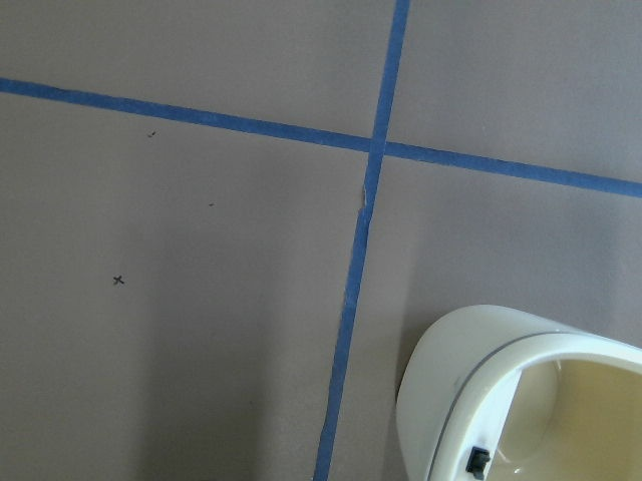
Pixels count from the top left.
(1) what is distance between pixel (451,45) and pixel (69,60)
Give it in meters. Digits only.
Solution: 0.272
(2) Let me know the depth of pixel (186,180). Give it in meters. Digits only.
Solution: 0.330
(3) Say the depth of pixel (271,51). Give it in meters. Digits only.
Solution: 0.329
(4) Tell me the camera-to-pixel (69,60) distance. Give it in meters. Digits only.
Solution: 0.330
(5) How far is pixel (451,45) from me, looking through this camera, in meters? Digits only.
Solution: 0.329
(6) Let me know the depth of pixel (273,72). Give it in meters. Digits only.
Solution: 0.330
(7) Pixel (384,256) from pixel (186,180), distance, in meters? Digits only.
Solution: 0.151
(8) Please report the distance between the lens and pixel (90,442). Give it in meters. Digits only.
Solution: 0.333
